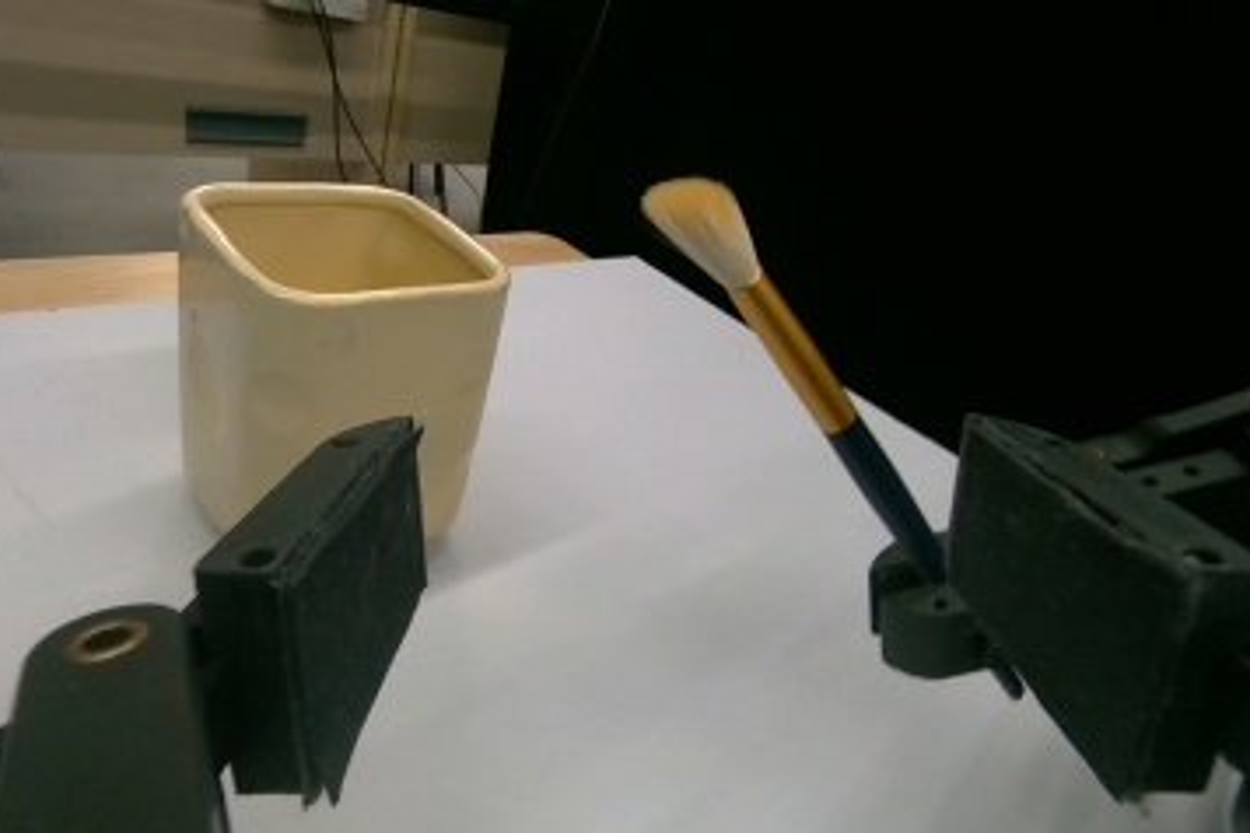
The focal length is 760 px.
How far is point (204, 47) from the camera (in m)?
1.256
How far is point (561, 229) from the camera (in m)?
1.533
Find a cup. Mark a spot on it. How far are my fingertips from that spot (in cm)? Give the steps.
Where the fingertips would meet: pixel (674, 470), depth ~ 11.4 cm
Cup: pixel (344, 260), depth ~ 27.6 cm
Forward = object depth - fingertip depth = 27.6 - 11.4 = 16.2 cm
Right of the fingertips ~ -10.6 cm
Down from the fingertips ~ -6.6 cm
Total distance = sqrt(forward**2 + right**2 + down**2) = sqrt(16.2**2 + (-10.6)**2 + (-6.6)**2) = 20.5 cm
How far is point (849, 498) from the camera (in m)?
0.394
